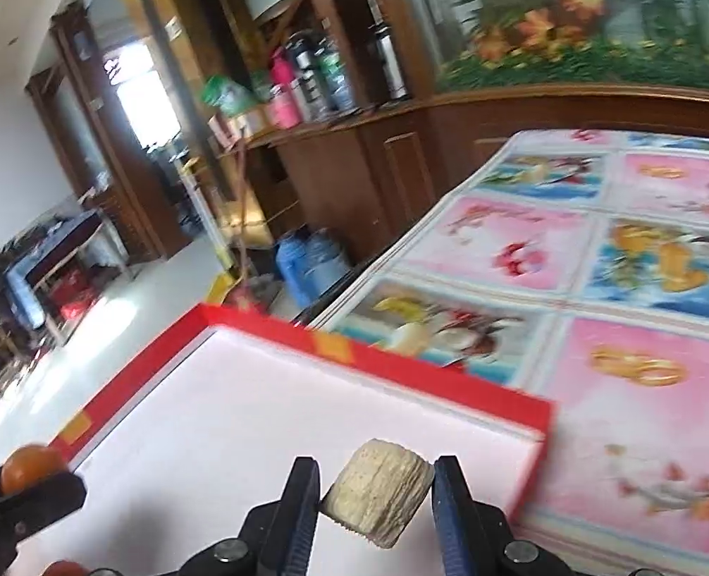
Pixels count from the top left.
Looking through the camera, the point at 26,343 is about 279 cm away.
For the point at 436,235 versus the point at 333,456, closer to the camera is the point at 333,456.
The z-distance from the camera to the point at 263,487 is 19 cm.
